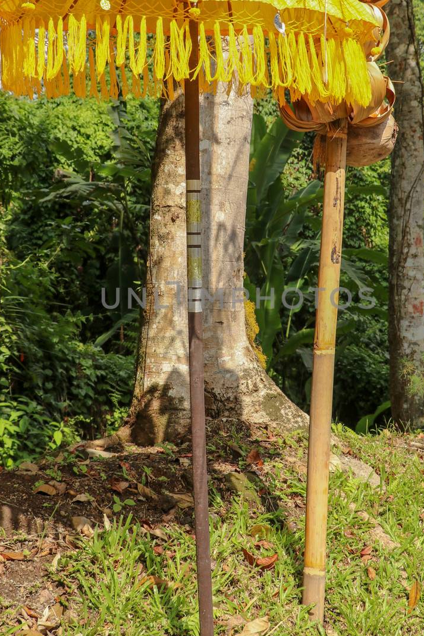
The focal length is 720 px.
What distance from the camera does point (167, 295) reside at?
3.78 meters

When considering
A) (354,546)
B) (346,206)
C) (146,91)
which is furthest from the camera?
(346,206)

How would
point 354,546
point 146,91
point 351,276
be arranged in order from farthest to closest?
1. point 351,276
2. point 354,546
3. point 146,91

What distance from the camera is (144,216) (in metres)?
8.41

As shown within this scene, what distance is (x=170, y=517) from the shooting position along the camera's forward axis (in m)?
3.07

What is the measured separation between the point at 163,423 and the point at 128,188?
4.88 m

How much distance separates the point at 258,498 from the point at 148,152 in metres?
5.22

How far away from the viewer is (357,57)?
2.08m

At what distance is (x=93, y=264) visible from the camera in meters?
8.42

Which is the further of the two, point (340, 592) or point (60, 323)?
point (60, 323)

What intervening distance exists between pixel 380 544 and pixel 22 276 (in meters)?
3.25

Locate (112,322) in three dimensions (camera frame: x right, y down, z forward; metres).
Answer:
(-1.17, 0.05, 8.54)

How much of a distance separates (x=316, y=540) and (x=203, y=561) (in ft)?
1.78

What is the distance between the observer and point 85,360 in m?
5.90

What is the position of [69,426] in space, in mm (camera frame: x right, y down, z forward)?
(-1025, 784, 5303)

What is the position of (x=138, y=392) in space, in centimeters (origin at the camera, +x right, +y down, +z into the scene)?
(-39, 40, 387)

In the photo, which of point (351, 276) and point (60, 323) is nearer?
point (60, 323)

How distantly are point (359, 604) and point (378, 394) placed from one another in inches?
238

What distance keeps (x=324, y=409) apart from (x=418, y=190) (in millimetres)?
3079

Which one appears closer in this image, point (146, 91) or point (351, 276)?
point (146, 91)

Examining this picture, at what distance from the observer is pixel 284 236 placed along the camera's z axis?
7033 millimetres

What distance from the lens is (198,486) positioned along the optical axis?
88.0 inches

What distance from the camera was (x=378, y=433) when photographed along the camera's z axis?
5.08m
